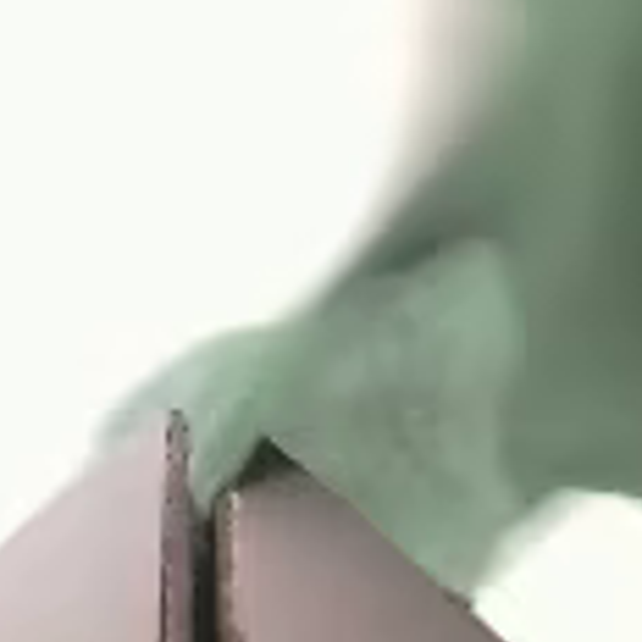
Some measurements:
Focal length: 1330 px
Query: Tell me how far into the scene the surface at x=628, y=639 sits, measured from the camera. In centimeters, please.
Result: about 39.1 centimeters
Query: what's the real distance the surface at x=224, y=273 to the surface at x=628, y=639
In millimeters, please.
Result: about 158 millimeters
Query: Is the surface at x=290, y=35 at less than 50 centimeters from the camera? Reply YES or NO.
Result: YES
